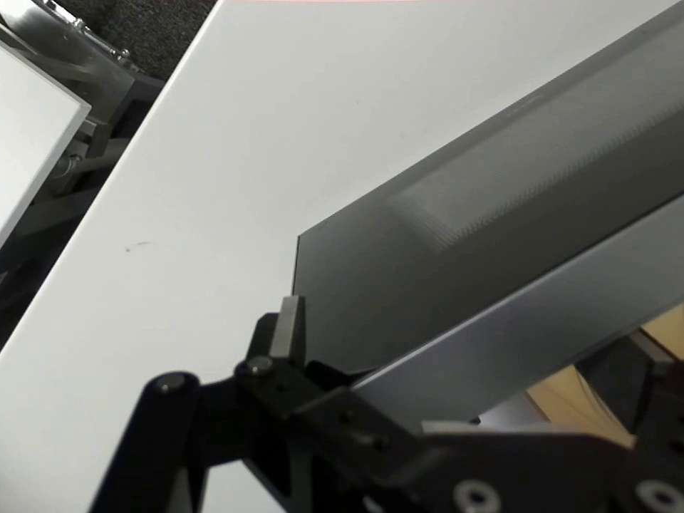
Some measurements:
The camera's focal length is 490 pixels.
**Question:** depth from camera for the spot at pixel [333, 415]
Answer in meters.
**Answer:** About 0.091 m.

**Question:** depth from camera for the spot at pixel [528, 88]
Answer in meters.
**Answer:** About 0.361 m.

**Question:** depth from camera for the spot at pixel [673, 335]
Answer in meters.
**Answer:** About 0.369 m.

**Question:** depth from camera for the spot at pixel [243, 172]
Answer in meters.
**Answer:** About 0.362 m.

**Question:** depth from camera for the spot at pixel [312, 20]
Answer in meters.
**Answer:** About 0.339 m.

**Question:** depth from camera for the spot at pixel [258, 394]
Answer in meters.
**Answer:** About 0.106 m.

